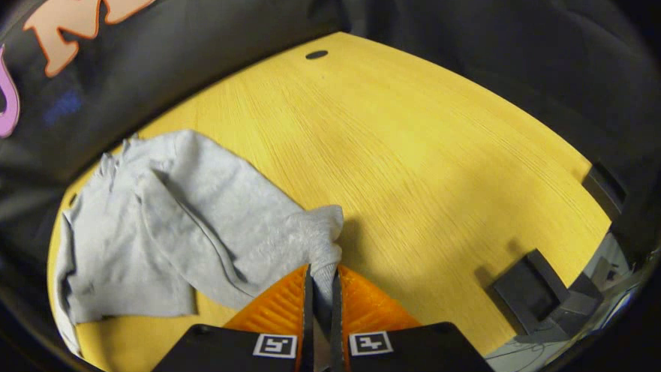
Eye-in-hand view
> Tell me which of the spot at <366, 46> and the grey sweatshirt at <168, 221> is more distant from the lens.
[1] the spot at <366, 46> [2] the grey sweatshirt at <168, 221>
1
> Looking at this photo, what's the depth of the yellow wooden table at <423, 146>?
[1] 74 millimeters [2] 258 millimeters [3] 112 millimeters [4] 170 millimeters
2
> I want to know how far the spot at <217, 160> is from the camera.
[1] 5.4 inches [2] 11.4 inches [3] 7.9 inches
2
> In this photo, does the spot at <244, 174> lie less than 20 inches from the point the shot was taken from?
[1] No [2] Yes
2
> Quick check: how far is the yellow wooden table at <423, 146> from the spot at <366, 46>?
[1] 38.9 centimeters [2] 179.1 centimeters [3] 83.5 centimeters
1
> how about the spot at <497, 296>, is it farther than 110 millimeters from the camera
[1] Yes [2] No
1
